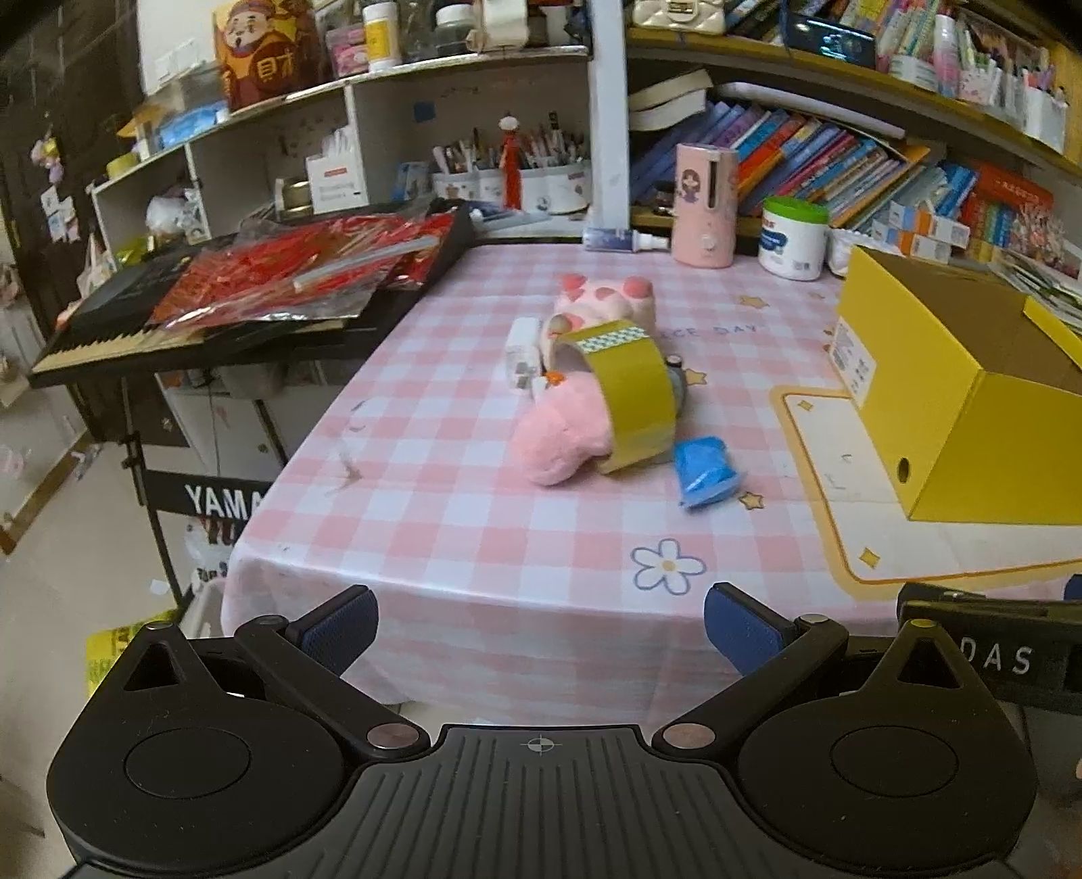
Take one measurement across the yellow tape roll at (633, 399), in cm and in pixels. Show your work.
Physical size ~ 8.7 cm
Opposite edges: (606, 322), (649, 459)
Size in the image = sqrt((649 - 606)**2 + (459 - 322)**2) = 144 px
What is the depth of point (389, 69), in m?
0.594
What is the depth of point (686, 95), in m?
0.562
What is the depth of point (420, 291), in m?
0.564
